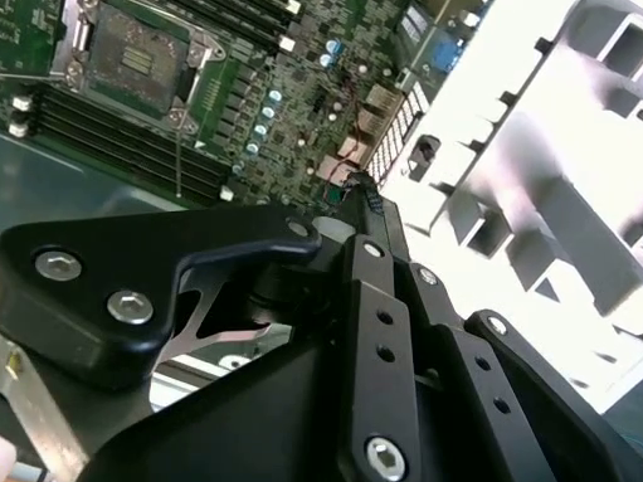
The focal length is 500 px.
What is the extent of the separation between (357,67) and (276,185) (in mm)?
104

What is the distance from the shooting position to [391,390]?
3.05 inches

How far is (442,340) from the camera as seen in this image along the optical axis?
0.101 metres

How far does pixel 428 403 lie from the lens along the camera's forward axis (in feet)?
0.296

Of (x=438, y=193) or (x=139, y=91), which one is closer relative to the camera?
(x=139, y=91)

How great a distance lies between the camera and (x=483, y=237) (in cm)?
37.7

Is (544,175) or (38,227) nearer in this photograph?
(38,227)

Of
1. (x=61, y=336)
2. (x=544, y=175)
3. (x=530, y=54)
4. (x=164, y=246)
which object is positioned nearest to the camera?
(x=61, y=336)

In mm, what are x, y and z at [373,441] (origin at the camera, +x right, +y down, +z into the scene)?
(7, 27, 67)

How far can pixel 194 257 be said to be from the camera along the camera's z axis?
0.303ft

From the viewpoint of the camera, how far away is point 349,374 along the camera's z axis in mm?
77

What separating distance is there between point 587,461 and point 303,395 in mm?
56

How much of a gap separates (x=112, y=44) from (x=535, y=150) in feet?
0.988

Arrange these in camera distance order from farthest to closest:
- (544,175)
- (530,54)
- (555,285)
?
(555,285) → (544,175) → (530,54)

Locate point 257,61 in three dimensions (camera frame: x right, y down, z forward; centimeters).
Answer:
(-4.2, -11.8, 32.8)

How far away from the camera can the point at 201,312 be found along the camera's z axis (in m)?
0.102

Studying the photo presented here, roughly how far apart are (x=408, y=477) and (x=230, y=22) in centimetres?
31.1

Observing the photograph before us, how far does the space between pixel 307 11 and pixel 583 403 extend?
280 millimetres

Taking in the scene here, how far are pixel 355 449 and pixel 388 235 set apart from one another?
0.287ft

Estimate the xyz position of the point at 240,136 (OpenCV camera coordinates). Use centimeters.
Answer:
(-5.7, -7.4, 35.4)

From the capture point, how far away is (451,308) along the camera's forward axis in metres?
0.121

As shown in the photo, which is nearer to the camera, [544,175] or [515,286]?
[544,175]

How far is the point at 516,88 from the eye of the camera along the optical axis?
1.133ft
